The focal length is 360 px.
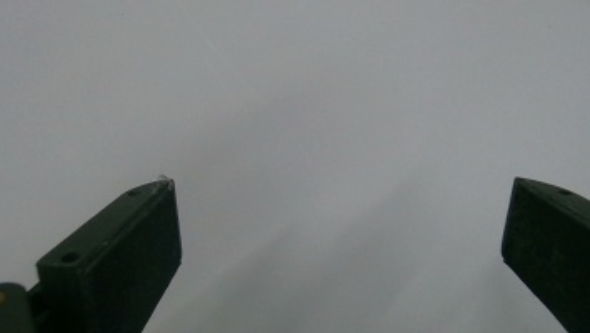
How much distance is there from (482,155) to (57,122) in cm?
19.2

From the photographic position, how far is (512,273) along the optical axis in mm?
122

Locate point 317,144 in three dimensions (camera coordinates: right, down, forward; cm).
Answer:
(1.0, -1.0, 15.6)

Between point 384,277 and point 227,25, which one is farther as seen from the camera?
point 227,25

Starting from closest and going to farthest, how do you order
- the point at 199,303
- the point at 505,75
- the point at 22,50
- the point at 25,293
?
the point at 25,293 → the point at 199,303 → the point at 505,75 → the point at 22,50

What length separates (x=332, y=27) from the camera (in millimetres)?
196

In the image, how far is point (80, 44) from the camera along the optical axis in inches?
7.91

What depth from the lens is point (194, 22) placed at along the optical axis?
0.205 metres

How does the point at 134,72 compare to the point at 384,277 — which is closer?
the point at 384,277

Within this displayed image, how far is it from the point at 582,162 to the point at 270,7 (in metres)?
0.172

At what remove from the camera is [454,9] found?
19.9 centimetres

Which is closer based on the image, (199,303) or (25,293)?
(25,293)

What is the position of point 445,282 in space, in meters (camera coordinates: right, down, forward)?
(0.052, 0.040, 0.122)

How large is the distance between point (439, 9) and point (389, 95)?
73 mm

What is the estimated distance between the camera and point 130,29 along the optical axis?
206 mm

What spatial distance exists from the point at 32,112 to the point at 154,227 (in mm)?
141

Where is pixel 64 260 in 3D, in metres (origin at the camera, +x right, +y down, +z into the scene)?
(-0.039, 0.016, 0.061)

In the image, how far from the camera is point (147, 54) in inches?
7.62

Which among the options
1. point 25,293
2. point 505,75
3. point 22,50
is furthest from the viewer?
point 22,50

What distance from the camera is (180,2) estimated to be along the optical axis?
0.216 metres

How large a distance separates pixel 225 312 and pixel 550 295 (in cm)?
9.3

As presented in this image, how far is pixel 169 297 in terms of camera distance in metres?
0.125

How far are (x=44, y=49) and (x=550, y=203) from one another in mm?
241
